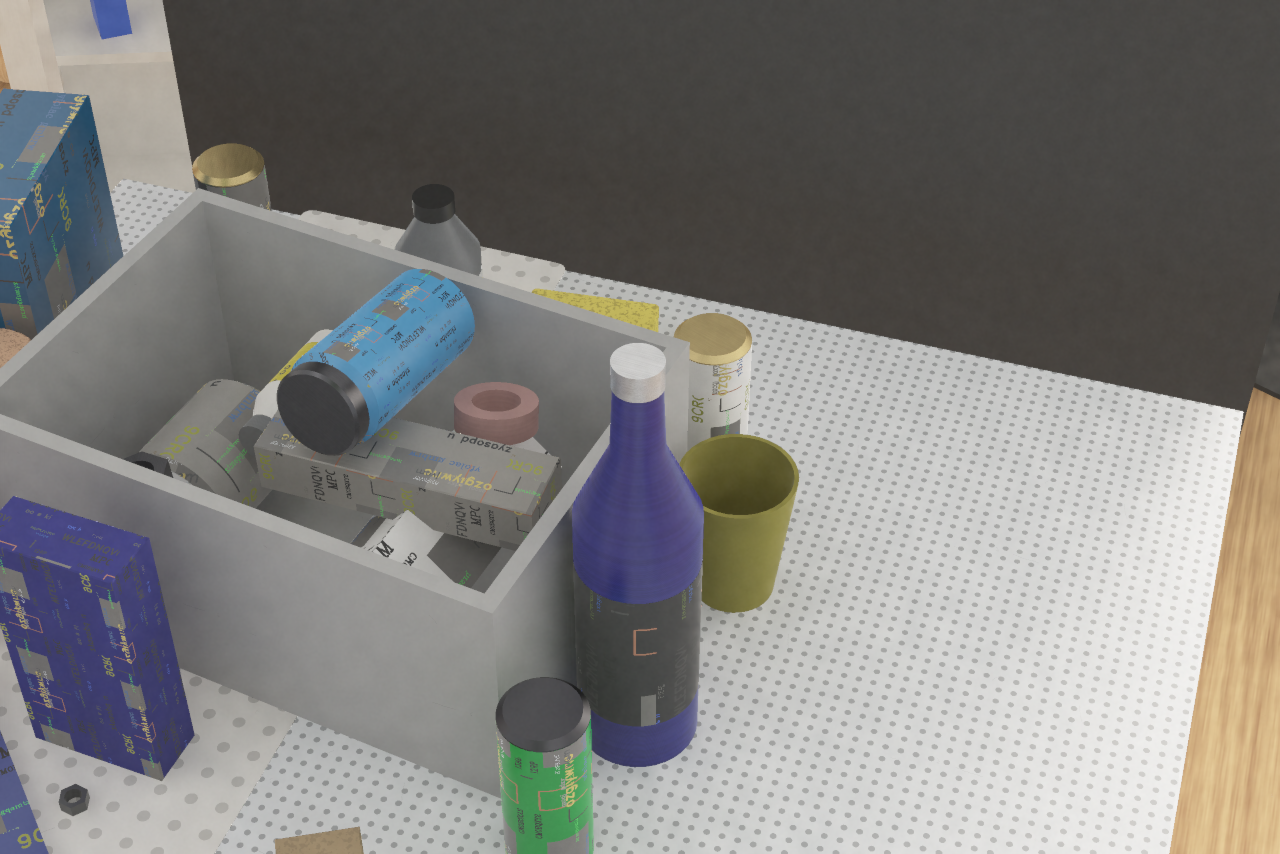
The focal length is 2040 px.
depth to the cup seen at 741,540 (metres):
1.31
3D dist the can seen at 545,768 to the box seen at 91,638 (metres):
0.28
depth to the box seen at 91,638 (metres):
1.18
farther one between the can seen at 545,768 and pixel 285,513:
pixel 285,513
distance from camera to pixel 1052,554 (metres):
1.41
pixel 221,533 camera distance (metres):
1.21
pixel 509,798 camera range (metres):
1.16
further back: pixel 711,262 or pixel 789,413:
pixel 711,262
